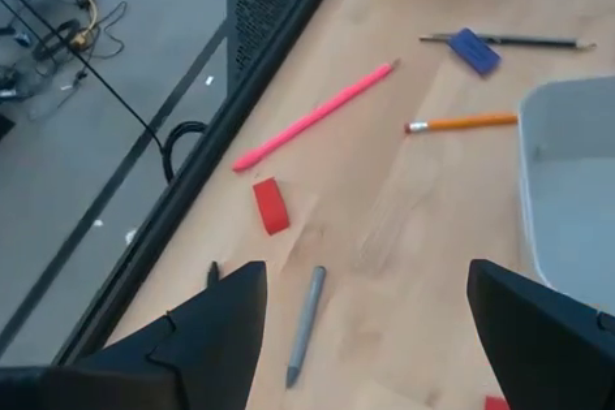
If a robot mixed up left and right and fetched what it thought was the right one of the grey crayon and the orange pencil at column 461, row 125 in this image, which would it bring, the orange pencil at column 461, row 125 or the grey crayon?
the grey crayon

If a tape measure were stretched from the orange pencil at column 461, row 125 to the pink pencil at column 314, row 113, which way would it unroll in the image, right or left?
left

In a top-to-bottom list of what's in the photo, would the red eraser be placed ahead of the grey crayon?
yes

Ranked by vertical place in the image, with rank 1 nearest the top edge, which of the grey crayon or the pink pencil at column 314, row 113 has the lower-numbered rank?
the pink pencil

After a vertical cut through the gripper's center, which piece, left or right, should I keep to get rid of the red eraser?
right

